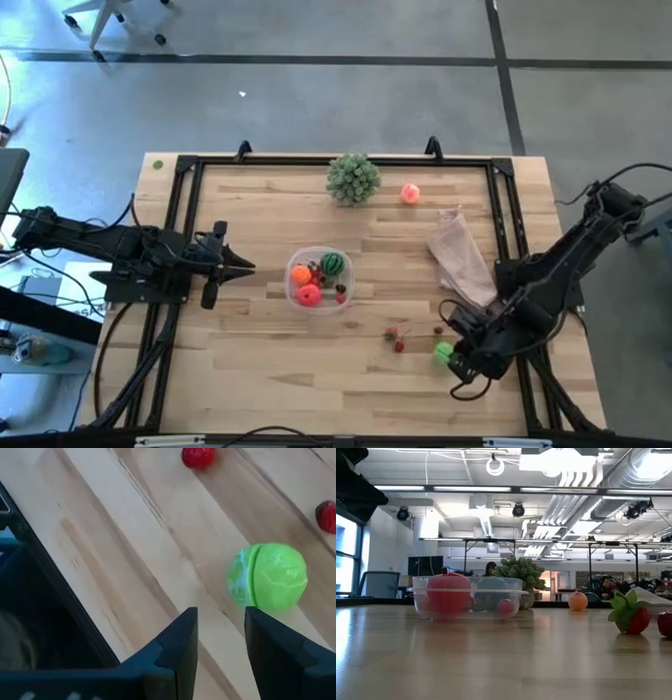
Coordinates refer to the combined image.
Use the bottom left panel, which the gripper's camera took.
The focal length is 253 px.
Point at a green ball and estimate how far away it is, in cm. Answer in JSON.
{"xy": [269, 575], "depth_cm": 15.3}
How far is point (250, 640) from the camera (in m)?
0.095
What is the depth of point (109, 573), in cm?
25.3
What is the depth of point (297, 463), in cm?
18.0
